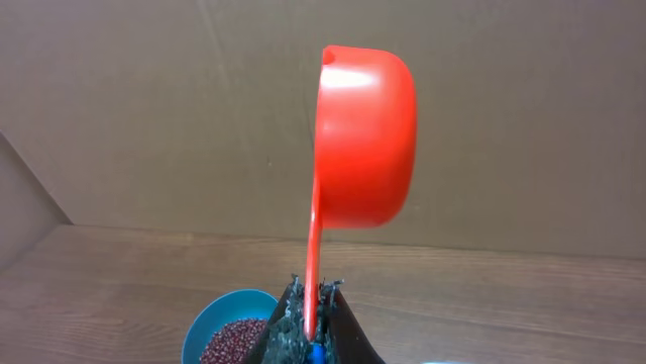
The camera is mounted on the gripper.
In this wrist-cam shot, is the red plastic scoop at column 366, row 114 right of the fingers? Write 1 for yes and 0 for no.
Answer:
1
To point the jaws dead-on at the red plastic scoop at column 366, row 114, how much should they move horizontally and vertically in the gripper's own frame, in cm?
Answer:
1.3 cm right, 4.9 cm up
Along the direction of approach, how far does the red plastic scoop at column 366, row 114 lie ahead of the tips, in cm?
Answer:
2.1 cm
